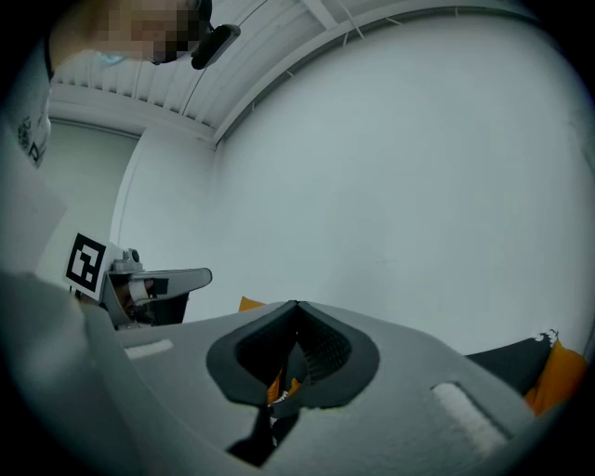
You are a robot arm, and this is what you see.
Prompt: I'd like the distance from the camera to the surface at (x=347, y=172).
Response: 55.0 centimetres

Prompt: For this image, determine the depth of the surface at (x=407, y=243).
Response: 39.4 centimetres

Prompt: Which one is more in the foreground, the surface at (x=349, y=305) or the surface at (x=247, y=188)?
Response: The surface at (x=349, y=305)

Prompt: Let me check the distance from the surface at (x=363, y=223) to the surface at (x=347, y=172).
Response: 23.5 centimetres

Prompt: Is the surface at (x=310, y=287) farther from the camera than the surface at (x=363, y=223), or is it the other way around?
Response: The surface at (x=310, y=287)

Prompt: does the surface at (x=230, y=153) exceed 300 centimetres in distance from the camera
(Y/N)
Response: N

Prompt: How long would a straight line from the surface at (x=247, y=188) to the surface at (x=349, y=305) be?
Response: 101.2 centimetres

